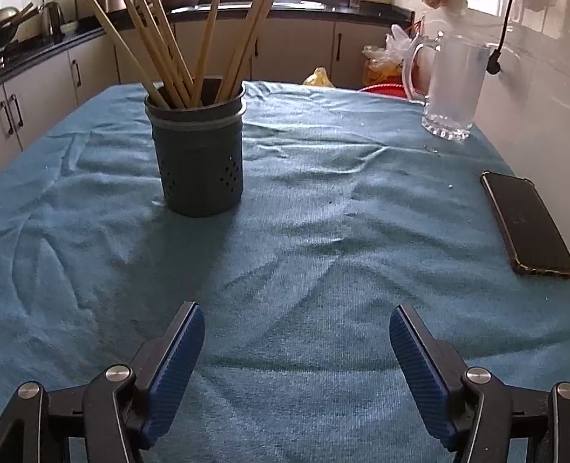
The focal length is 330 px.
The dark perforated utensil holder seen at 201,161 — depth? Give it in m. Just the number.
0.247
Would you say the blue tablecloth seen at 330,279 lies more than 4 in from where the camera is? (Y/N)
Y
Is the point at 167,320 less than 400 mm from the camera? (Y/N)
Y
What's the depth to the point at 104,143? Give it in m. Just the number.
0.385
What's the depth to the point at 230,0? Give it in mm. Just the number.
1601
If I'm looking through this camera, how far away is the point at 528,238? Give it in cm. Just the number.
26.2
